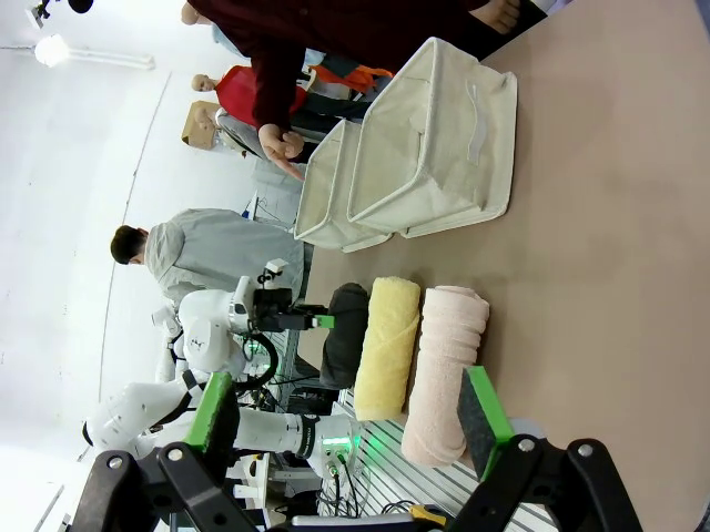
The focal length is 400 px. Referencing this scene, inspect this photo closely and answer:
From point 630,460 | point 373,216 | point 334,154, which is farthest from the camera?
point 334,154

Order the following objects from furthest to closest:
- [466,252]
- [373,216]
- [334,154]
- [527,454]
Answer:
[334,154] → [373,216] → [466,252] → [527,454]

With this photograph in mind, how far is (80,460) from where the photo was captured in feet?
10.085

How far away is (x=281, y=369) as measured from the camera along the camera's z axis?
2.172m

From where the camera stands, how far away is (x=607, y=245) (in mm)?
331

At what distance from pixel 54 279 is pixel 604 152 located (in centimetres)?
528.0

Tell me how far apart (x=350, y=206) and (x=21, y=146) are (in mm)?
5338

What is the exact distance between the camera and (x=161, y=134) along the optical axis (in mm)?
4484

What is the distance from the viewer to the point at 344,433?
1064 millimetres

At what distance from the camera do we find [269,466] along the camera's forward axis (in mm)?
2112

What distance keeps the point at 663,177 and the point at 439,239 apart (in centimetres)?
37.2

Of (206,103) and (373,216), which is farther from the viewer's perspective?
(206,103)

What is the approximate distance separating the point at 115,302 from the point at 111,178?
1.513 meters

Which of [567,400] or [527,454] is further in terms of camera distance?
[567,400]

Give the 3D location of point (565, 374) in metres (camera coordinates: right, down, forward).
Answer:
(0.206, 0.099, 0.351)

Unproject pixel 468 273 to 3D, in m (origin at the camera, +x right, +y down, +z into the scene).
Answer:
(0.153, 0.000, 0.533)

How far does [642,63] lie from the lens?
0.292 meters

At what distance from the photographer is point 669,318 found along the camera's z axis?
256 millimetres

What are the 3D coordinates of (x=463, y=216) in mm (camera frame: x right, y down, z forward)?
(145, -76, 528)

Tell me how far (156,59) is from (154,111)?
0.688 metres

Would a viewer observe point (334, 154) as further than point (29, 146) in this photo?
No

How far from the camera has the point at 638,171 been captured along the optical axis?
302 mm

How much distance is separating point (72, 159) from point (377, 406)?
5158mm
